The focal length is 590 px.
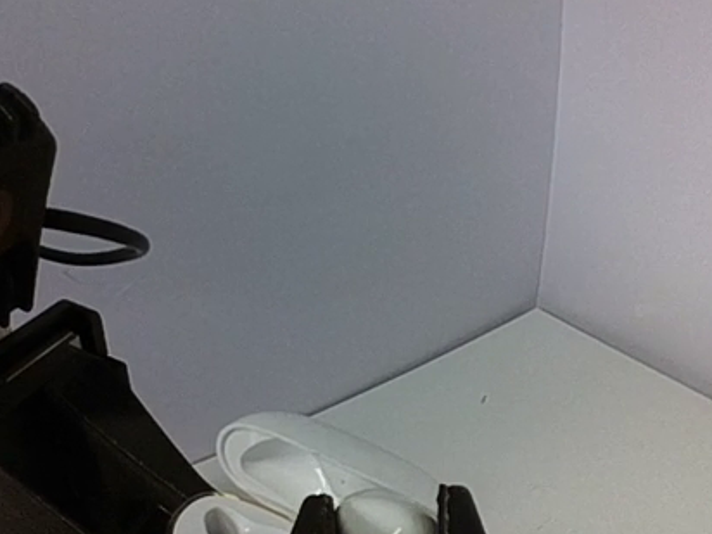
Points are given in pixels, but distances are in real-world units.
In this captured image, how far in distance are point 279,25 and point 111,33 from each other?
0.446 feet

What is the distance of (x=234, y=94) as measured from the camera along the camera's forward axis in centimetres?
44.6

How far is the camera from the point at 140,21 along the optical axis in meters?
0.381

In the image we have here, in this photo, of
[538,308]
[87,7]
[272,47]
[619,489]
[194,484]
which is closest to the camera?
[194,484]

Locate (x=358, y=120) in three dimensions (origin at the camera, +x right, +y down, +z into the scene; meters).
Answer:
(0.002, -0.132, 0.525)

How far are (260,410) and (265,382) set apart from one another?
32 mm

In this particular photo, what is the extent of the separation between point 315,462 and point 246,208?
40.0cm

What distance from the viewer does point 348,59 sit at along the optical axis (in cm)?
49.5

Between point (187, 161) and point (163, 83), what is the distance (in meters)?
0.065

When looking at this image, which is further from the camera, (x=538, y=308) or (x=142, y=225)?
(x=538, y=308)

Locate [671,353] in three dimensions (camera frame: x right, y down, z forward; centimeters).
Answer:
(38.1, 11.1, 65.0)

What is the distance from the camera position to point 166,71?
40.9 centimetres

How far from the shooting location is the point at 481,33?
1.868 feet

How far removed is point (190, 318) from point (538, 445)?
1.175 feet

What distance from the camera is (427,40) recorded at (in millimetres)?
535

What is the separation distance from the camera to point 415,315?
0.668 m

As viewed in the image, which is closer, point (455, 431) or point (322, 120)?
point (322, 120)

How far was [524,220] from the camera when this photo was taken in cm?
72.6

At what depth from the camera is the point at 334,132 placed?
1.688 ft

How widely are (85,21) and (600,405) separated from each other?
0.614 meters

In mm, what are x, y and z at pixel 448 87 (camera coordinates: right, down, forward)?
(92, -180, 571)

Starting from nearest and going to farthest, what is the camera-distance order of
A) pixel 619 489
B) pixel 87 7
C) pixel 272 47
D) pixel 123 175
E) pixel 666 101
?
pixel 87 7 → pixel 123 175 → pixel 272 47 → pixel 619 489 → pixel 666 101

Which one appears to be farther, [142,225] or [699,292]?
[699,292]
